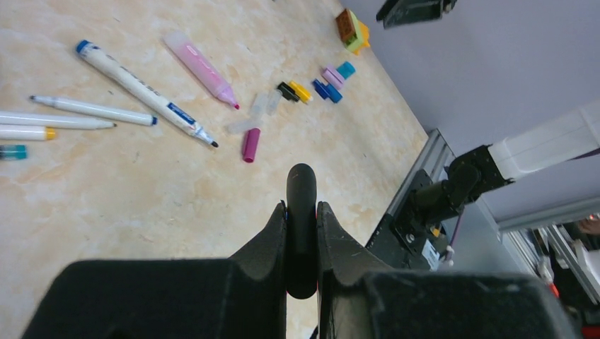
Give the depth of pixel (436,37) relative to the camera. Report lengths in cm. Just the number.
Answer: 67.1
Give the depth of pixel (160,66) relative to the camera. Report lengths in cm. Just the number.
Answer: 30.6
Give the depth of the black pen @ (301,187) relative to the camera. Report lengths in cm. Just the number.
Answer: 15.2
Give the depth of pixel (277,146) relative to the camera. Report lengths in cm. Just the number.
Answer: 36.9
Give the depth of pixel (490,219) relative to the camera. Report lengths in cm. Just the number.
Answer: 75.9
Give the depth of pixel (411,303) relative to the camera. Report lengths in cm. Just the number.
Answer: 3.2
